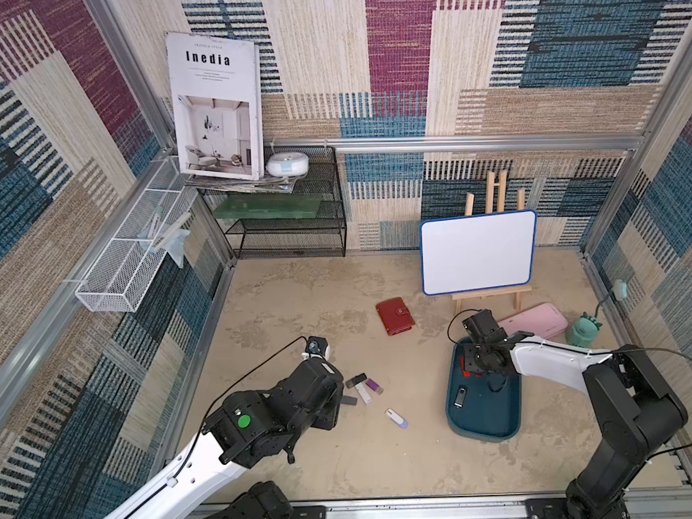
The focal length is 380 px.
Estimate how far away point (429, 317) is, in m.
1.07
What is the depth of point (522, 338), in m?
0.70
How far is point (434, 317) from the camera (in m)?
1.07
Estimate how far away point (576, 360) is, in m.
0.56
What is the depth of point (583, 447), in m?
0.85
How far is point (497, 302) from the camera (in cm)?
107.0
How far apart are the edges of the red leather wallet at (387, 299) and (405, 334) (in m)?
0.12
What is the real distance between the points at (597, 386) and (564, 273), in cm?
75.6
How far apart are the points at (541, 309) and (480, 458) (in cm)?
44.7
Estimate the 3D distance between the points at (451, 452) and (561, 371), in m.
0.37
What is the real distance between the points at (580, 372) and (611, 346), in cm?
59.1
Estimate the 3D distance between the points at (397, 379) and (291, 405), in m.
0.47
